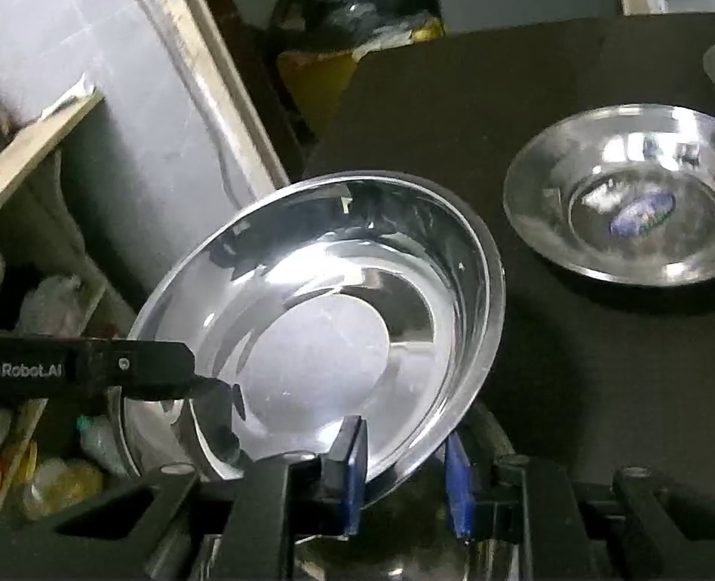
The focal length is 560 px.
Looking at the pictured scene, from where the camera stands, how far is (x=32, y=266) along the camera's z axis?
3.816 feet

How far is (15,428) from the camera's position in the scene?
3.153 feet

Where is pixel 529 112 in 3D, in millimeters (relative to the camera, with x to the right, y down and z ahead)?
(132, -139, 404)

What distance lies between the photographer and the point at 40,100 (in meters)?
0.993

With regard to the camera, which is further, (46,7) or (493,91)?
(46,7)

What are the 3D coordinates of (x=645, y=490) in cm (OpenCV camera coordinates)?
(4.4, 3.1, 7.4)

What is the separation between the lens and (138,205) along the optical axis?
3.807ft

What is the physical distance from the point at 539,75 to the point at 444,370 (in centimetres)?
36.2

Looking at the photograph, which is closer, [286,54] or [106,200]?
[106,200]

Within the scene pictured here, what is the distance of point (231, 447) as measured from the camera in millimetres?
200

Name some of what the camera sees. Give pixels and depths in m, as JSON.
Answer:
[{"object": "steel plate", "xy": [323, 327], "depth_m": 0.222}, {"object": "black table", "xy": [662, 418], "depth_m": 0.207}]

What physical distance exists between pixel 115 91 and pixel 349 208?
92.6 cm

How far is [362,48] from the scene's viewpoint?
164.0cm

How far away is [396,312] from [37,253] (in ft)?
3.900

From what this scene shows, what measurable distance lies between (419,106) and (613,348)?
0.300m

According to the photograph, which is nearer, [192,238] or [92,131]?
[92,131]

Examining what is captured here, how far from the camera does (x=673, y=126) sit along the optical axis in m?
0.301

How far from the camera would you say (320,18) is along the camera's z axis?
160.7 cm
